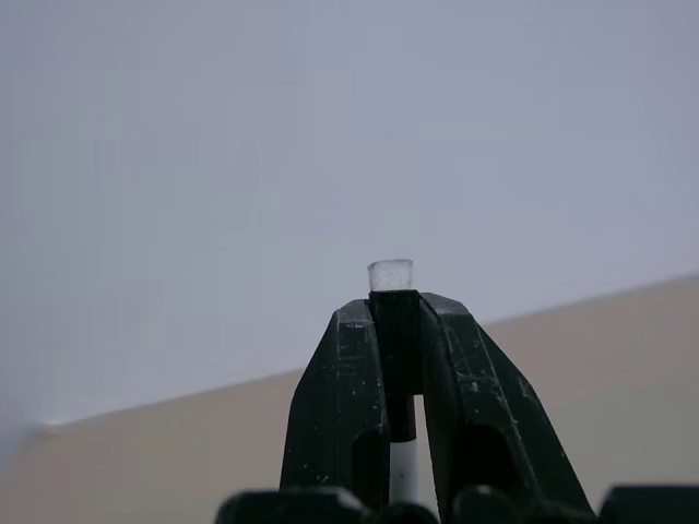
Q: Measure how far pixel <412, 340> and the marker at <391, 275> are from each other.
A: 0.021 meters
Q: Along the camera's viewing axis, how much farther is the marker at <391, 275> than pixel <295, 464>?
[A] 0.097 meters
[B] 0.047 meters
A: [B] 0.047 meters
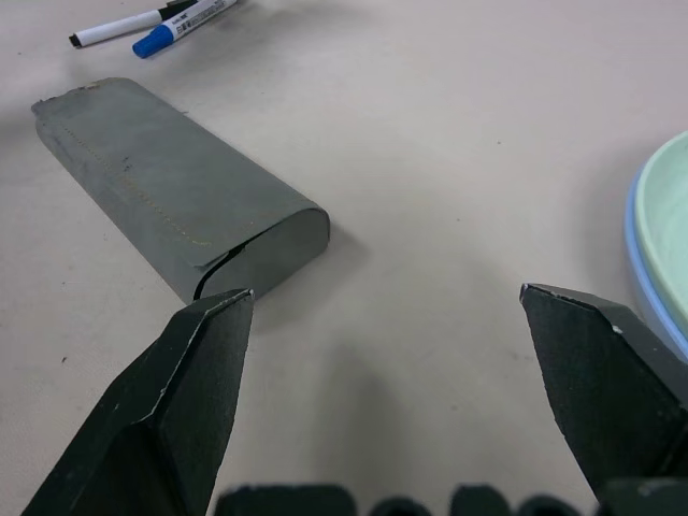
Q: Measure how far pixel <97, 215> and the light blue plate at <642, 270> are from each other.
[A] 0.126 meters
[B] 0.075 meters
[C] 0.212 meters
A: [C] 0.212 meters
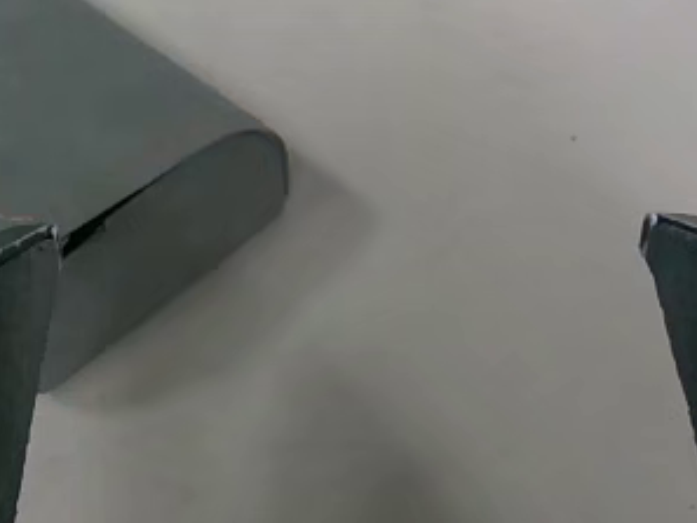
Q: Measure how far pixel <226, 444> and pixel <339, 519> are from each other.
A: 0.021 meters
